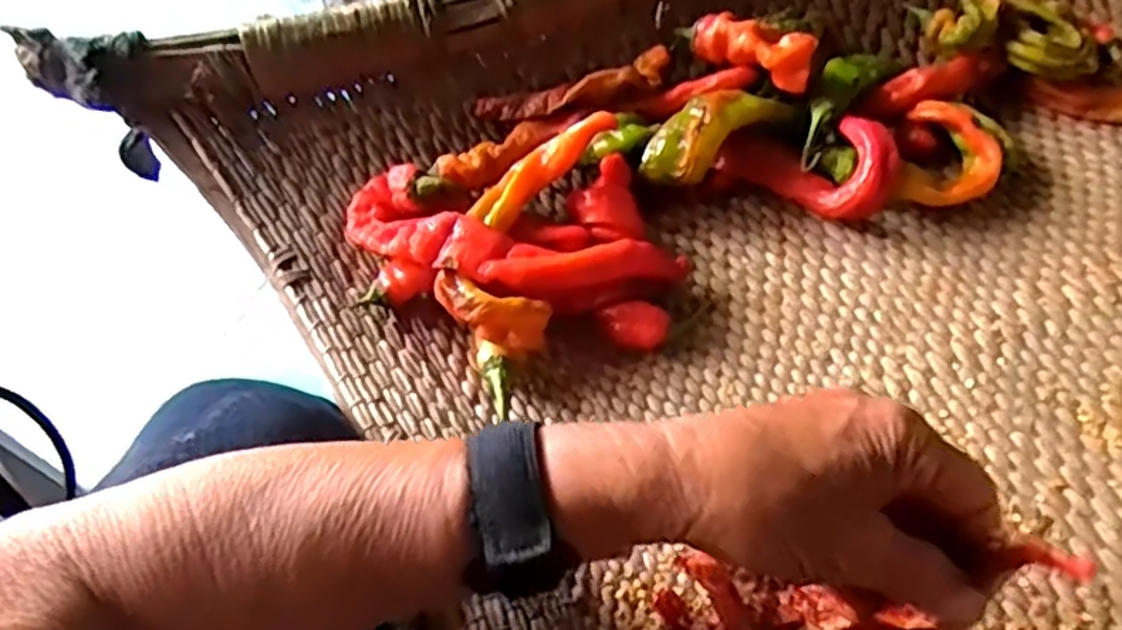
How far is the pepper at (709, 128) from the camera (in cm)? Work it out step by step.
Edge pixels: (647, 180), (766, 97)
Actual span ≈ 8.3 cm
Span in the image = √((766 − 647)² + (180 − 97)²) = 145 px
Focal length ≈ 820 px
Distance from the camera = focal length × actual span / span in the image = 820 × 8.3 / 145 = 46.9 cm
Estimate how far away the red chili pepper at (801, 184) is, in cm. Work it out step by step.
Edge pixels: (717, 167), (899, 167)
Actual span ≈ 10.5 cm
Span in the image = 899 − 717 = 182 px
Distance from the camera = focal length × actual span / span in the image = 820 × 10.5 / 182 = 47.3 cm
